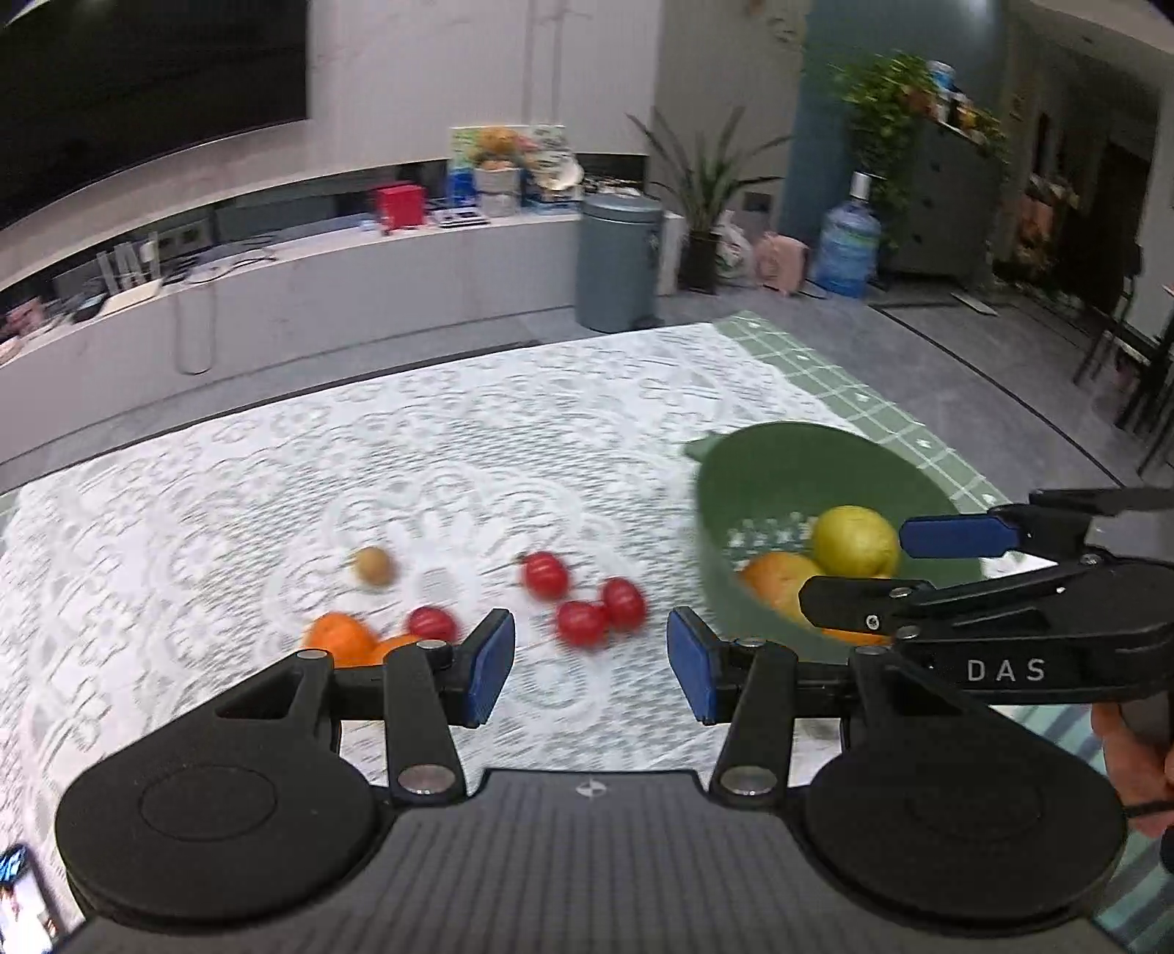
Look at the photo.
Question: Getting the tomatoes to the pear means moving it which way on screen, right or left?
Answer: right

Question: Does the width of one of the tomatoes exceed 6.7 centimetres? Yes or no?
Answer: no

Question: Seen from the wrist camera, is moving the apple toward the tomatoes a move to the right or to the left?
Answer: left

